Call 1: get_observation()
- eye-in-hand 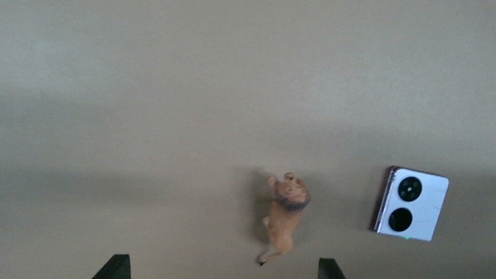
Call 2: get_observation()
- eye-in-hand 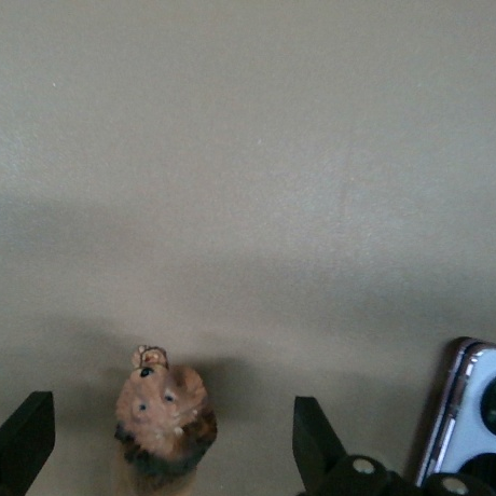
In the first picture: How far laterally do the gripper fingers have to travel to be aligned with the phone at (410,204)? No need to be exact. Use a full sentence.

The lateral move that lines the hand up with the phone at (410,204) is 0.21 m to the right.

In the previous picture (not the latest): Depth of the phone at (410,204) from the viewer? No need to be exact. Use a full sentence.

The phone at (410,204) has a depth from the camera of 0.39 m.

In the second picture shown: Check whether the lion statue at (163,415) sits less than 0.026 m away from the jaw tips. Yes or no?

no

